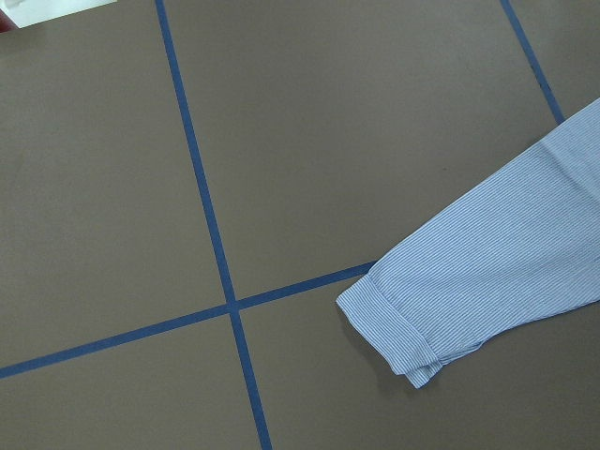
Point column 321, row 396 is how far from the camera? Approximately 42.6 cm
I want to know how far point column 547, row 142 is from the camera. Approximately 47.4 cm
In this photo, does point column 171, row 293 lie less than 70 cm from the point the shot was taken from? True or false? True
